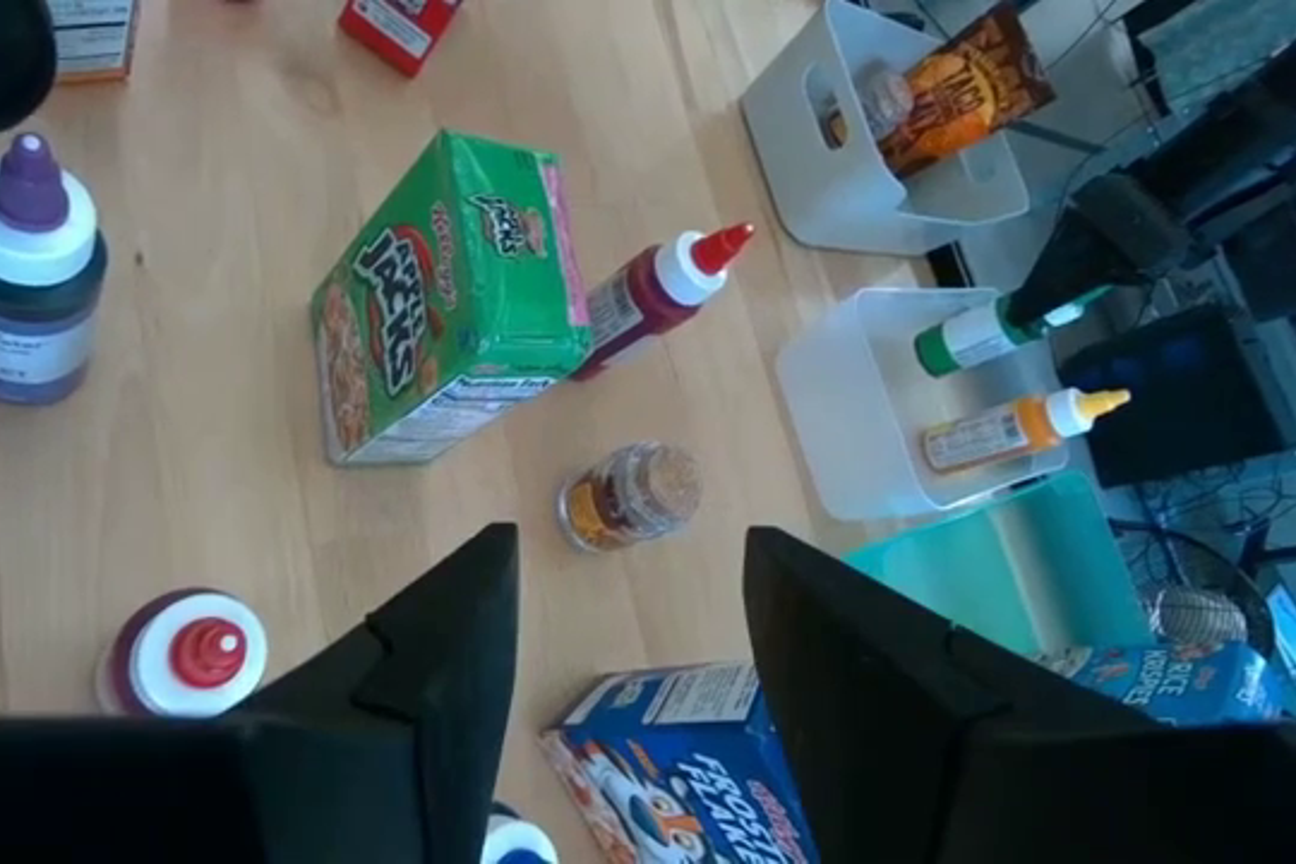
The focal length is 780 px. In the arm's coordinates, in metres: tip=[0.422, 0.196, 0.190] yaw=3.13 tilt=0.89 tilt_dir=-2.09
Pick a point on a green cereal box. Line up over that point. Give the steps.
Green cereal box: at (452, 301)
Where the gripper would land: (296, 672)
Gap right in the picture ≈ 0.006 m
Gap up in the picture ≈ 0.094 m
Picture right, in the arm's axes = (cos(yaw), sin(yaw)) = (cos(3.13), sin(3.13)) = (-1.000, 0.012)
Picture up, in the arm's axes = (-sin(yaw), cos(yaw)) = (-0.012, -1.000)
Move = gap right × picture right + gap up × picture up = 0.006 × (-1.000, 0.012) + 0.094 × (-0.012, -1.000) = (-0.007, -0.094) m
New position = tip + move = (0.422, 0.196) + (-0.007, -0.094) = (0.415, 0.102) m
Distance to move = √((-0.007)² + (-0.094)²) = 0.094 m
Lined up before the move (within 0.02 m)? 0.094 ≥ 0.02, so no
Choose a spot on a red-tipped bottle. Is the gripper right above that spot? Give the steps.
Red-tipped bottle: at (654, 296)
Where the gripper would land: (296, 672)
Gap right in the picture ≈ 0.106 m
Gap up in the picture ≈ 0.147 m
Picture right, in the arm's axes = (cos(yaw), sin(yaw)) = (cos(3.13), sin(3.13)) = (-1.000, 0.012)
Picture up, in the arm's axes = (-sin(yaw), cos(yaw)) = (-0.012, -1.000)
Move = gap right × picture right + gap up × picture up = 0.106 × (-1.000, 0.012) + 0.147 × (-0.012, -1.000) = (-0.108, -0.146) m
New position = tip + move = (0.422, 0.196) + (-0.108, -0.146) = (0.314, 0.050) m
Distance to move = √((-0.108)² + (-0.146)²) = 0.182 m
Lined up (within 0.02 m)? 0.182 ≥ 0.02, so no
